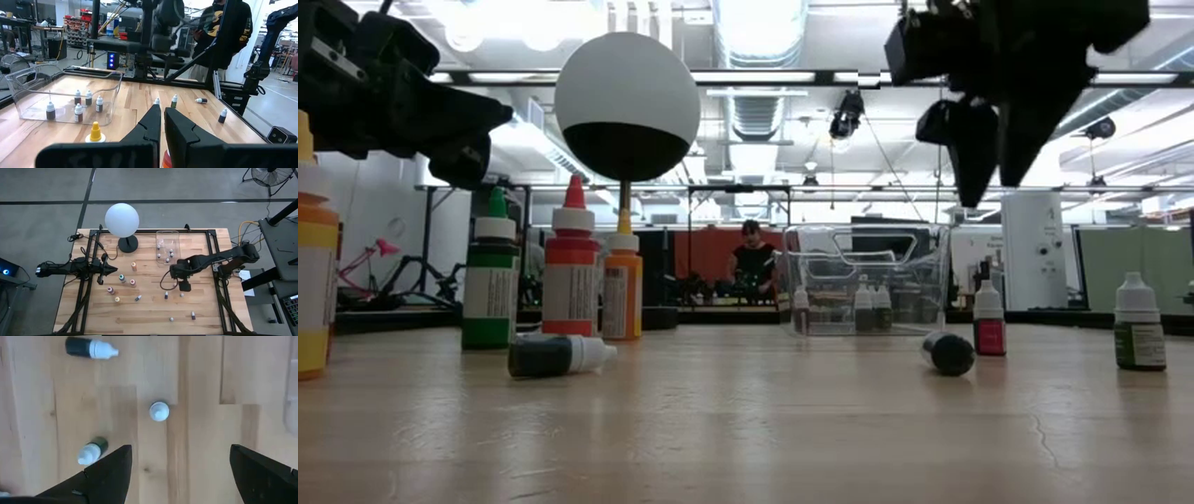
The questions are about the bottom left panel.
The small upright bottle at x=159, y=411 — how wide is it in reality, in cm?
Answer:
About 1.8 cm
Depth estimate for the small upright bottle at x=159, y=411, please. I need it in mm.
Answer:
About 171 mm
